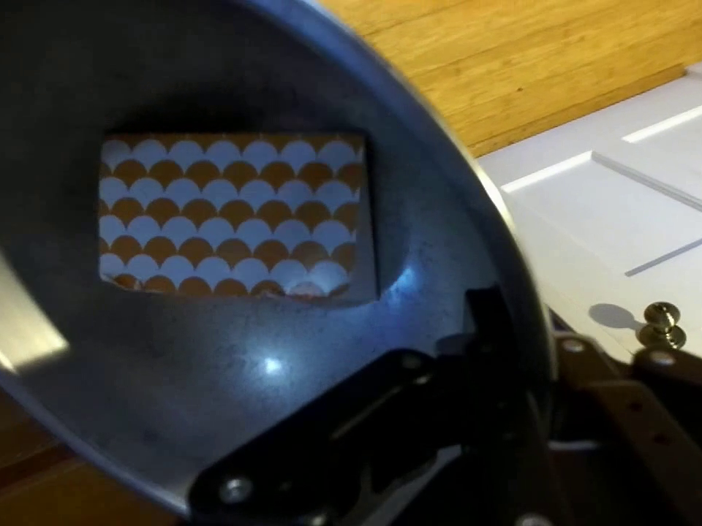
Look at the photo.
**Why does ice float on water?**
Ice floats because it is less dense than liquid water.

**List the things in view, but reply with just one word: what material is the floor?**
wood

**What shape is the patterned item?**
rectangular

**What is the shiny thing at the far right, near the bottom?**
a brass knob

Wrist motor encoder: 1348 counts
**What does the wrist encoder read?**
1348 counts

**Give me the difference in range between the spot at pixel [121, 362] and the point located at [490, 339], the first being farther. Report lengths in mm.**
103 millimeters

